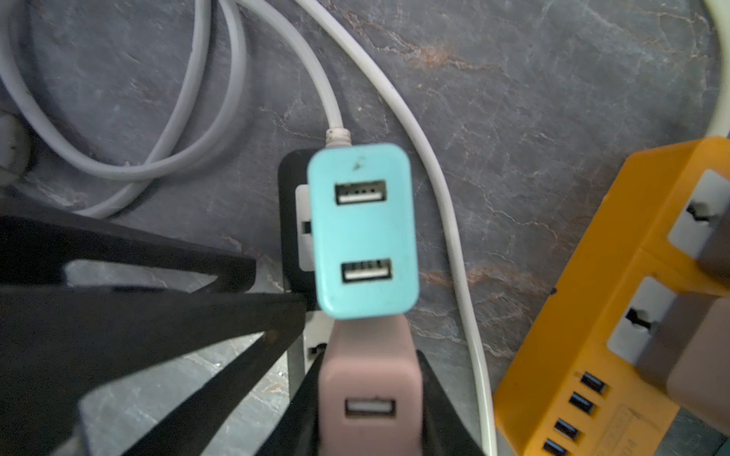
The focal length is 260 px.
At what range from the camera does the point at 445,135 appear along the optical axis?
138mm

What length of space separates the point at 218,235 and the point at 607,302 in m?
0.187

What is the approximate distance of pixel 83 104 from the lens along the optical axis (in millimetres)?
138

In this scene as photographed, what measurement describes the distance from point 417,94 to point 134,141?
154mm

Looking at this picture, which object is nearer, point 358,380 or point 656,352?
point 358,380

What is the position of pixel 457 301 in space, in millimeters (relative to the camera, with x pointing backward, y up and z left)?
(-135, -40, -47)

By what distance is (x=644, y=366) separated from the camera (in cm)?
10.6

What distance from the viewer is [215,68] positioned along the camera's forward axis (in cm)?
13.8

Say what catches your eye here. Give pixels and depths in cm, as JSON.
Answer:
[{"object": "teal plug", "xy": [363, 229], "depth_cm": 6.2}, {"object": "bench", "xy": [553, 118], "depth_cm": 13.9}, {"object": "black socket strip", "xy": [290, 189], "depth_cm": 10.7}, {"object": "beige plug", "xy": [369, 387], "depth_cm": 6.2}]

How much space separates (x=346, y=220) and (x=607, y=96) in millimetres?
167

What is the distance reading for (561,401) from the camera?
0.109 metres

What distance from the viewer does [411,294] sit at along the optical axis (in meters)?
0.063

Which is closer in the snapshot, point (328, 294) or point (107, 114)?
point (328, 294)

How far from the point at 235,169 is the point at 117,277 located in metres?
0.084

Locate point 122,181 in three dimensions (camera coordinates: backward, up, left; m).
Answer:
(-0.127, 0.017, 0.122)

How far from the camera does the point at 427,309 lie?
0.456 feet

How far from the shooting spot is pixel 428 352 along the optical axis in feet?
0.457

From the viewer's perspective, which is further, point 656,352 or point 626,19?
point 626,19
